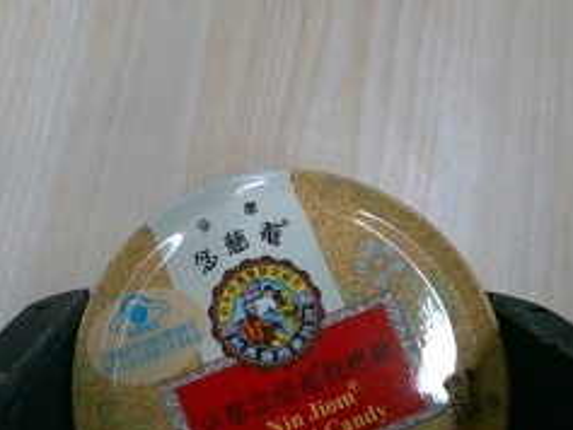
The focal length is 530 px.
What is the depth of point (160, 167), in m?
0.123
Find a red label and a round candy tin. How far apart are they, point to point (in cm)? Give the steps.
Red label: at (271, 416), depth ≈ 7.7 cm
Round candy tin: at (293, 394), depth ≈ 7.8 cm
Difference across the image ≈ 0.4 cm
Depth difference = 7.8 − 7.7 = 0.1 cm
Distance = √(difference across the image² + depth difference²) = √(0.4² + 0.1²) = 0.4 cm
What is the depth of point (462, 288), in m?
0.082
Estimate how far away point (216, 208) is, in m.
0.082
